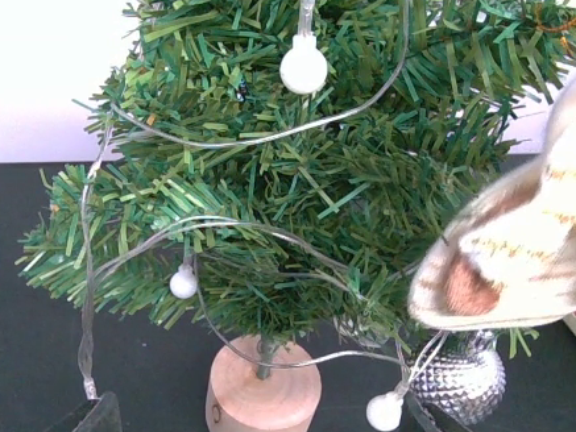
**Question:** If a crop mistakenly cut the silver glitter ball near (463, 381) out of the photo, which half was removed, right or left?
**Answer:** right

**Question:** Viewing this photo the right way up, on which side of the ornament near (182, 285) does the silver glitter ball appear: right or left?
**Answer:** right

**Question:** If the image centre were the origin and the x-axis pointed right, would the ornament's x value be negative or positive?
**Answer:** negative

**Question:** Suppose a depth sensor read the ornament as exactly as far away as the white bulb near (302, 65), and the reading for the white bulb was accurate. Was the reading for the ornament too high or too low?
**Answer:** too low

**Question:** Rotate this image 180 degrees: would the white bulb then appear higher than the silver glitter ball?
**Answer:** no

